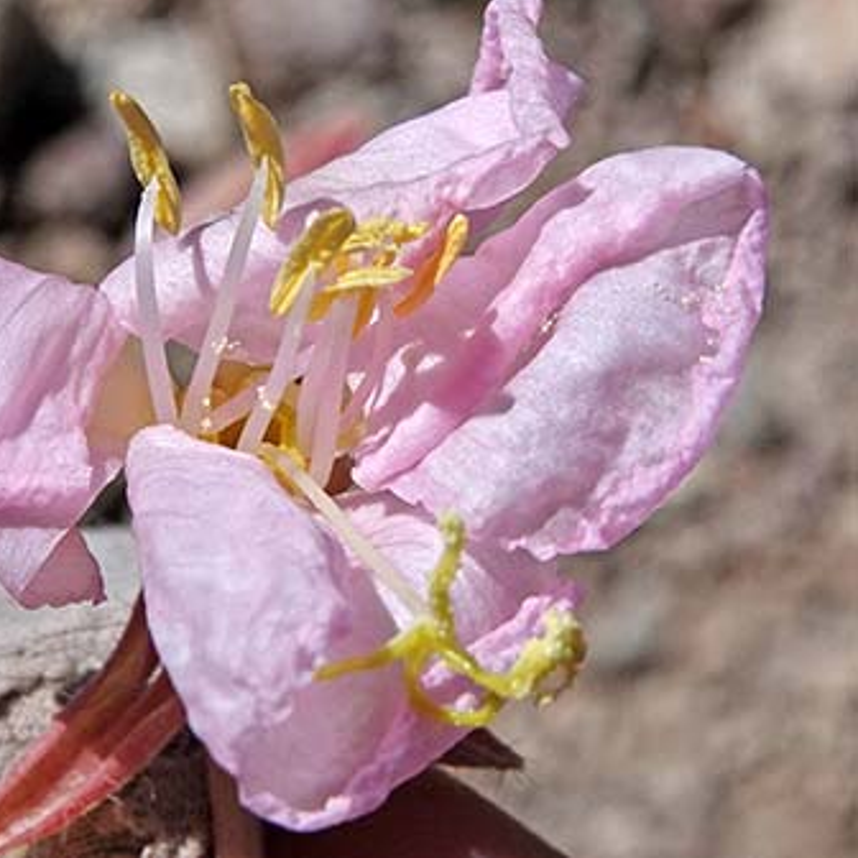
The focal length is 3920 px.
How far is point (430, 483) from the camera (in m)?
0.177
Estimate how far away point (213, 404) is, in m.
0.186
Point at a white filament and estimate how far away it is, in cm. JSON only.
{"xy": [223, 310], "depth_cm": 18.3}
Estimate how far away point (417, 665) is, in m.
0.170
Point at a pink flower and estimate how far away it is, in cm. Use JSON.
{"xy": [320, 414], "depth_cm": 18.2}
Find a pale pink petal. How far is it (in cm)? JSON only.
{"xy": [384, 182], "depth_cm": 18.4}
